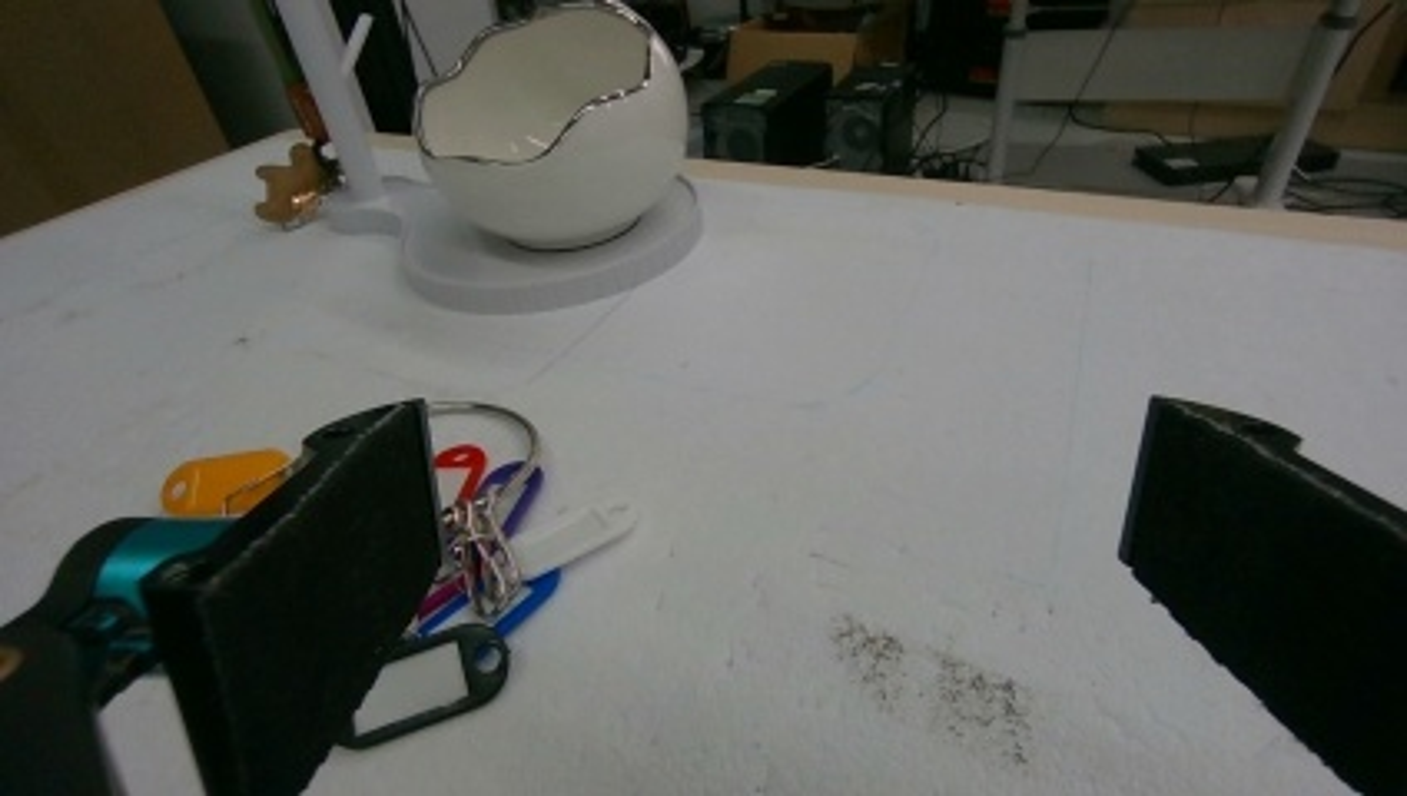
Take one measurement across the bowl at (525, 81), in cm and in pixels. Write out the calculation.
Real size ≈ 12.6 cm
Edge pixels: (432, 178), (681, 84)
Apparent size = √((681 - 432)² + (178 - 84)²) = 266 px
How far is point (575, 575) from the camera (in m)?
0.219
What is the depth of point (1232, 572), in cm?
7.7
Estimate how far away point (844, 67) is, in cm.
227.3
